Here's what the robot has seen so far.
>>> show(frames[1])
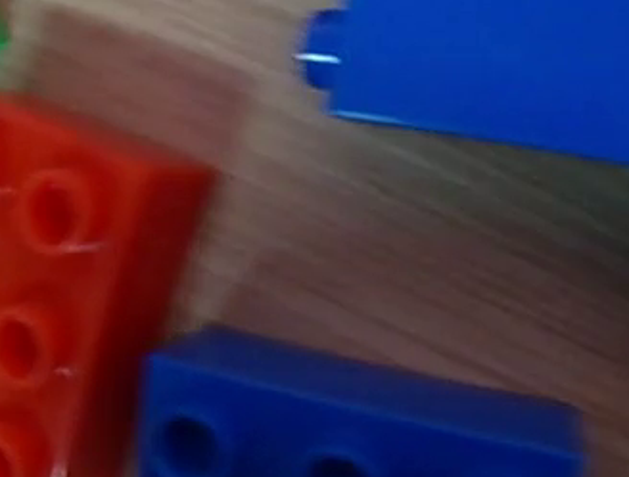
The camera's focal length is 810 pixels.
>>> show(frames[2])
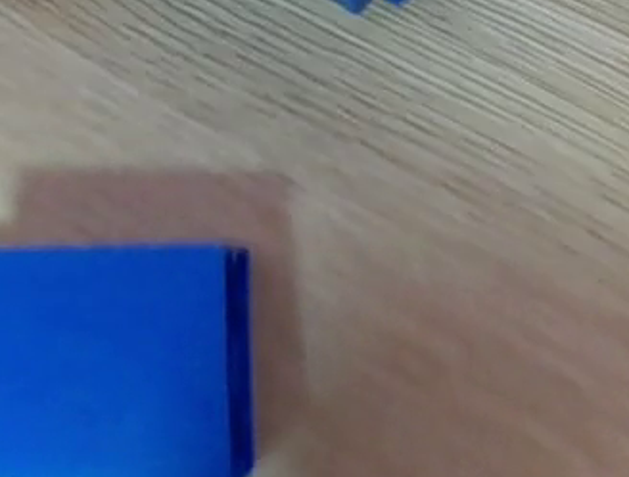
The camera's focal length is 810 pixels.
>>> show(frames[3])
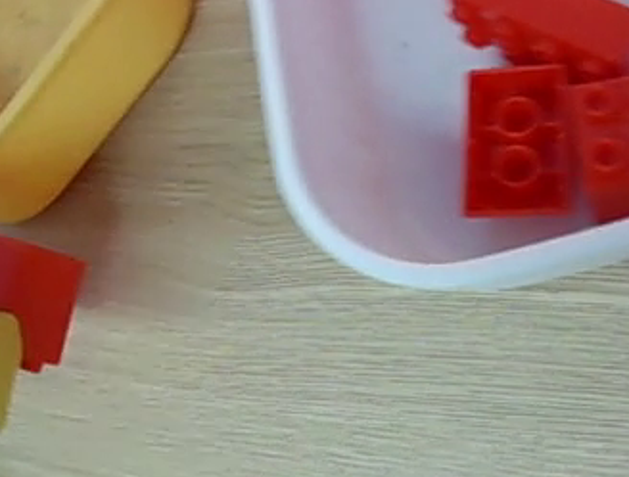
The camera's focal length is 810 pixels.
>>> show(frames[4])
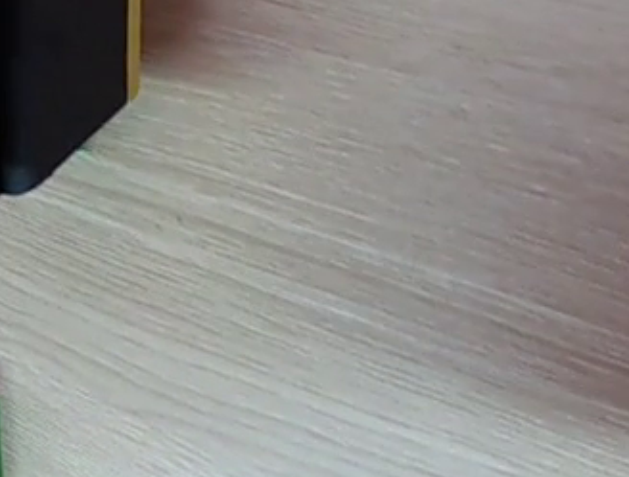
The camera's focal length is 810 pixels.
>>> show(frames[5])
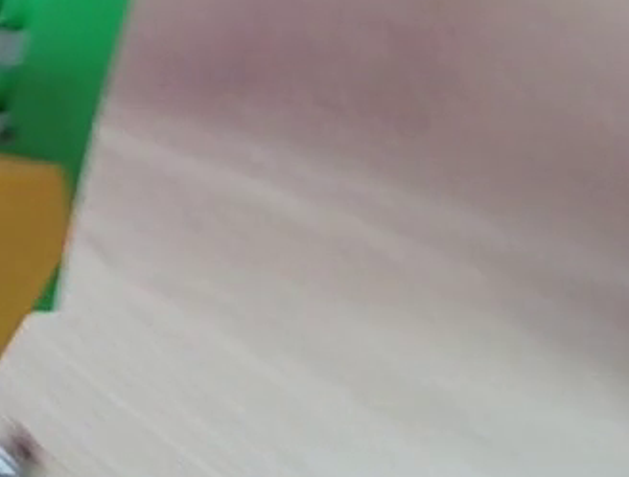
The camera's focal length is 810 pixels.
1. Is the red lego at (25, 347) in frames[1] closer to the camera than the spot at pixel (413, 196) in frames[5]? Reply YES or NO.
YES
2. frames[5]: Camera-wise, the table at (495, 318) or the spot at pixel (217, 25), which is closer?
table at (495, 318)
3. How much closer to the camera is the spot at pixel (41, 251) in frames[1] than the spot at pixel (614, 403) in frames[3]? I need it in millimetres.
143
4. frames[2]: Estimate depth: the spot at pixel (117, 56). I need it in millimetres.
113
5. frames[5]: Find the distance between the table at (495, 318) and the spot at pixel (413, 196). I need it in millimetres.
44
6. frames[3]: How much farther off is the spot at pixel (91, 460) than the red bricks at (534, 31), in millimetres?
68
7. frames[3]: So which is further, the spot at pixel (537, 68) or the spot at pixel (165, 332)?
spot at pixel (165, 332)
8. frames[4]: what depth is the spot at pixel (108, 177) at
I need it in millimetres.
218
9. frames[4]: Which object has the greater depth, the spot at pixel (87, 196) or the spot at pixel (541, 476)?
spot at pixel (87, 196)
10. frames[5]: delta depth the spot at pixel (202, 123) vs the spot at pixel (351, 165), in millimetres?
39
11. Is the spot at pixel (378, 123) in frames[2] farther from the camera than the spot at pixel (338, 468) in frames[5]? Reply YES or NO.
NO
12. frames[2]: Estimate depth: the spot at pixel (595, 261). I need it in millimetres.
104
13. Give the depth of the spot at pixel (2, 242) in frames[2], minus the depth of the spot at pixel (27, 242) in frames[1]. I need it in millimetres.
30
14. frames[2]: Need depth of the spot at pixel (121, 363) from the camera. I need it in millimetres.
96
